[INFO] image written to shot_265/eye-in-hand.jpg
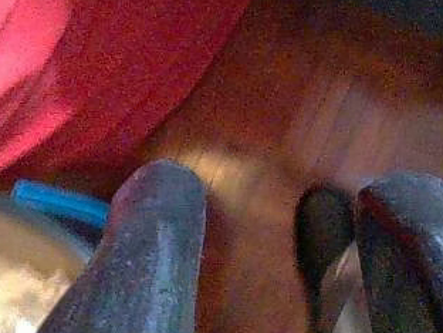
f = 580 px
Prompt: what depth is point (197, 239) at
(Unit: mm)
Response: 85

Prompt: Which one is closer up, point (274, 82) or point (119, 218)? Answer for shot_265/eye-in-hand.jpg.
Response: point (119, 218)

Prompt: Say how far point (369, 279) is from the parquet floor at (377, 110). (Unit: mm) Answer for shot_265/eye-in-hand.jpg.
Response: 561

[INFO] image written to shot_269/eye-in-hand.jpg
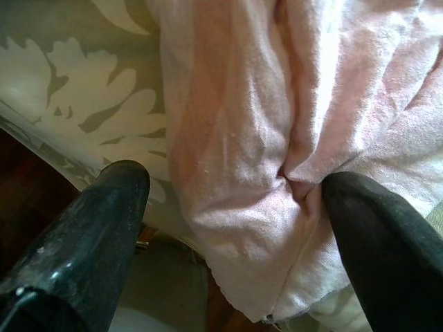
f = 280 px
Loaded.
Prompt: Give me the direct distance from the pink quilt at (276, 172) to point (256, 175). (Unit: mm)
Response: 10

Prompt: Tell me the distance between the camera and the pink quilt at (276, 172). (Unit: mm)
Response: 88

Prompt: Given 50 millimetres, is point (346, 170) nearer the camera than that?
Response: no

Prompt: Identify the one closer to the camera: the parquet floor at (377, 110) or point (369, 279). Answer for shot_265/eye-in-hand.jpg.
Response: point (369, 279)

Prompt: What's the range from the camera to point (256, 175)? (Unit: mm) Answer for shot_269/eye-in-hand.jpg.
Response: 81

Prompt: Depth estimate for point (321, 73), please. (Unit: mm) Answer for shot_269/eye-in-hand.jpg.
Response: 70

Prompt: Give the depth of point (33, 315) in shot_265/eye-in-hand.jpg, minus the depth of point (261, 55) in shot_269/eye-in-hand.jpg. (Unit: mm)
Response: 399

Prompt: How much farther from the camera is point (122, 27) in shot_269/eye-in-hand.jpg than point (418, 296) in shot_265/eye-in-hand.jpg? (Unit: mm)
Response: 28

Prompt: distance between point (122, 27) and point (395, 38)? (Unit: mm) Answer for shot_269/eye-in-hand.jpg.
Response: 88

